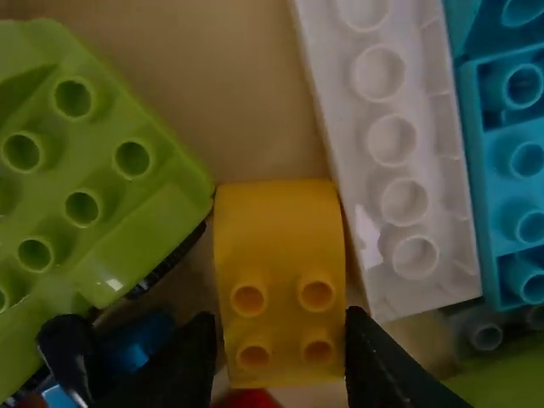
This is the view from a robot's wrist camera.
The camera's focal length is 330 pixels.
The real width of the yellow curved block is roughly 3.2 centimeters.
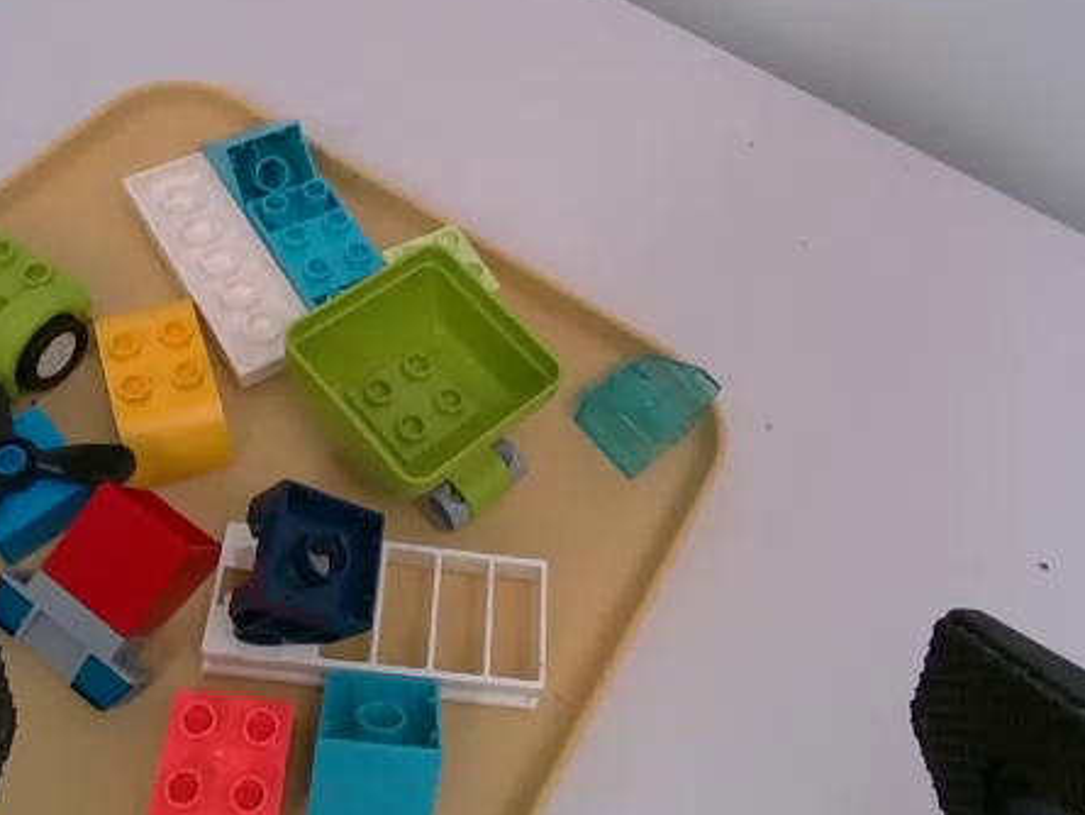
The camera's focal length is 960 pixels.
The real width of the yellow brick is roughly 3.3 centimeters.
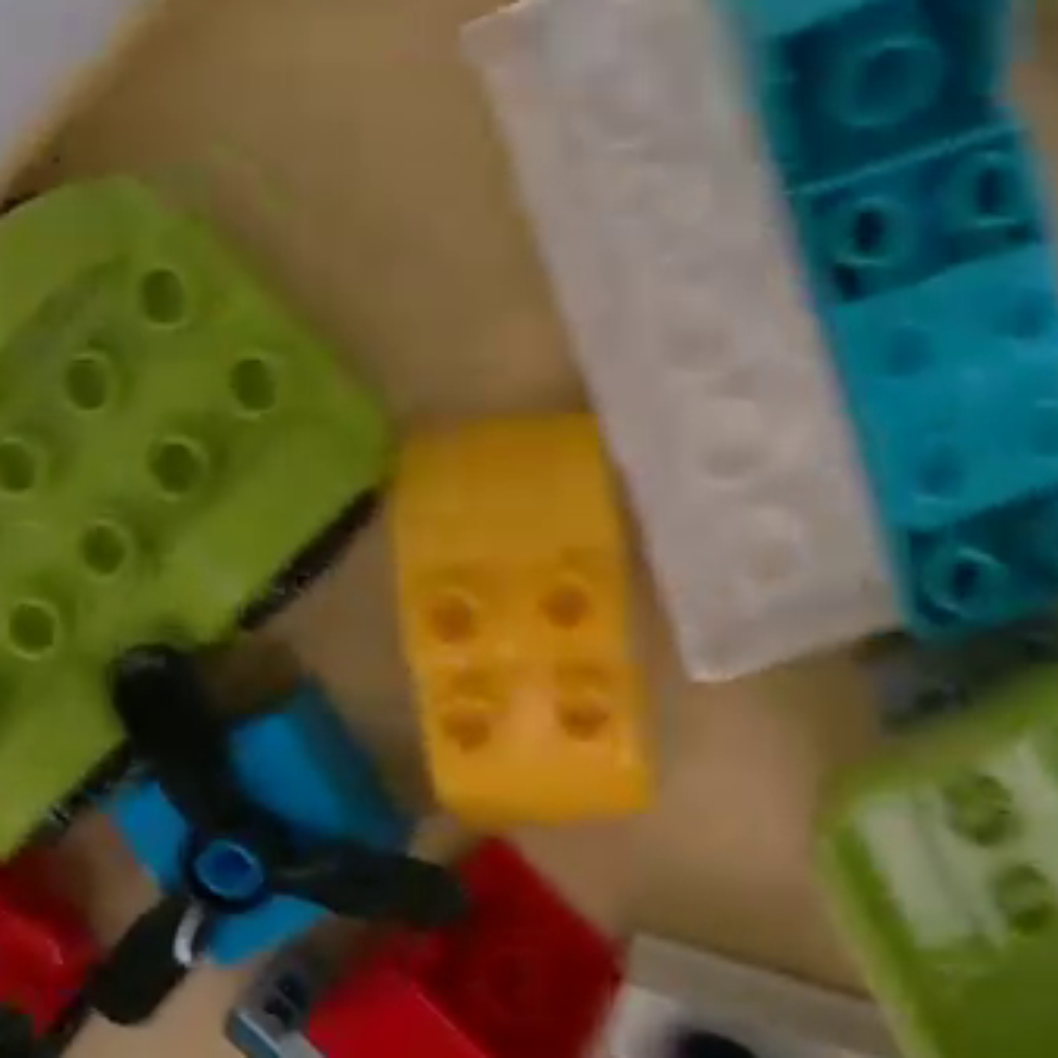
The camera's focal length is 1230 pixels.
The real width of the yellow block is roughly 3.3 centimeters.
